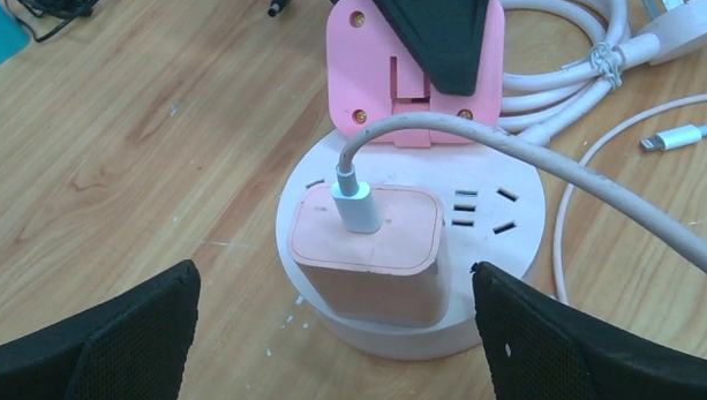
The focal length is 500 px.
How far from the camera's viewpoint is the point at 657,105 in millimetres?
220

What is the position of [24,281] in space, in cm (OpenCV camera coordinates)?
(-16.8, 4.2, 24.6)

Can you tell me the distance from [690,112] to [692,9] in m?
0.042

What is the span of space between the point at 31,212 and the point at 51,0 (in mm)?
201

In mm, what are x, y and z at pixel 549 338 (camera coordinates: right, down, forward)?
(37, 26, 95)

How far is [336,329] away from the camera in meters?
0.179

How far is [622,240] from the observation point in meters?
0.191

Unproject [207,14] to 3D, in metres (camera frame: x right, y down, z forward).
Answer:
(-0.101, -0.128, 0.340)

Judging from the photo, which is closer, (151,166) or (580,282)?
(580,282)

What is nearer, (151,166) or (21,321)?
(21,321)

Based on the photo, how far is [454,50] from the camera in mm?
163

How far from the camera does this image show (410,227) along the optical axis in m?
0.138

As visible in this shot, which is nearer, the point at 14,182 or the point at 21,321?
the point at 21,321

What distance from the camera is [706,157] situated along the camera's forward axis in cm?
20.2

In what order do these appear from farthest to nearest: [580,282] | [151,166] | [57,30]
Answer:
[57,30] → [151,166] → [580,282]

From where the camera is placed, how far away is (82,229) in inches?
10.11

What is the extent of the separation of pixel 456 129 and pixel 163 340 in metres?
0.083

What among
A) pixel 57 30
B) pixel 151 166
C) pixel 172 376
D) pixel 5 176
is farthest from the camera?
pixel 57 30

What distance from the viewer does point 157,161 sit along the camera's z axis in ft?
0.893

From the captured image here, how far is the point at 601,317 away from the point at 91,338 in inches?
6.43

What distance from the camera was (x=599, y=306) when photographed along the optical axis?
0.589ft

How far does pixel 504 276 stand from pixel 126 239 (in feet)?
0.636

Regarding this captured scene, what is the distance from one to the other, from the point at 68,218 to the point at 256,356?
143mm
